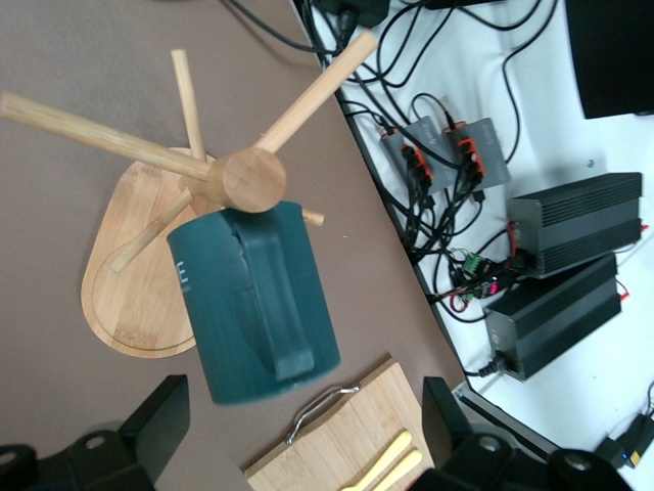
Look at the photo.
1. Work out where to send the fingers, relative to themselves, to reach the cup seen at (255, 297).
A. 0.024 meters left; 0.039 meters up; 0.021 meters forward B. 0.024 meters right; 0.039 meters down; 0.021 meters forward C. 0.024 meters left; 0.039 meters down; 0.021 meters forward D. 0.024 meters right; 0.039 meters up; 0.021 meters forward
A
